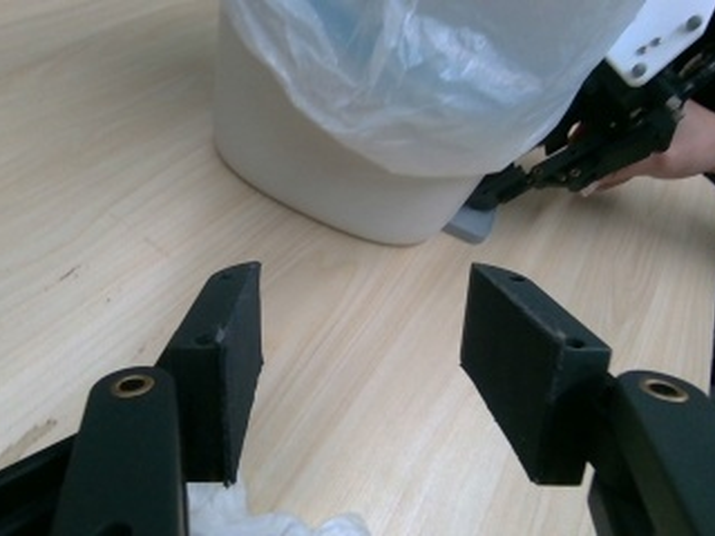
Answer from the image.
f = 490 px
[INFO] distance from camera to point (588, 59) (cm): 21.6
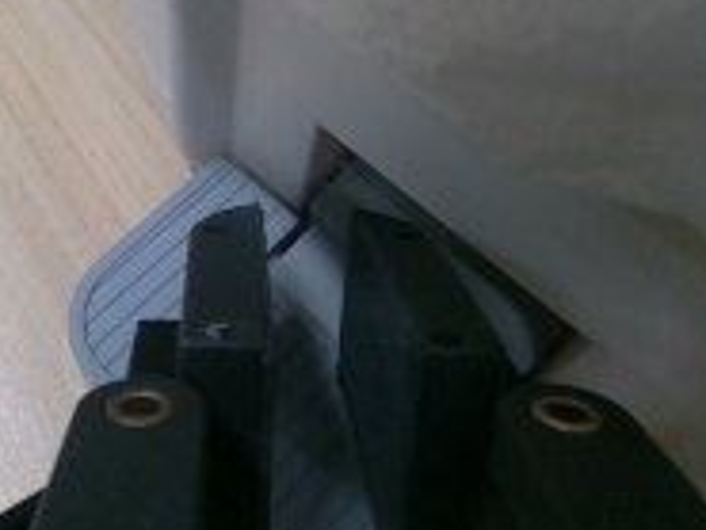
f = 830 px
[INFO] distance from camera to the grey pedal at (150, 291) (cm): 10.4
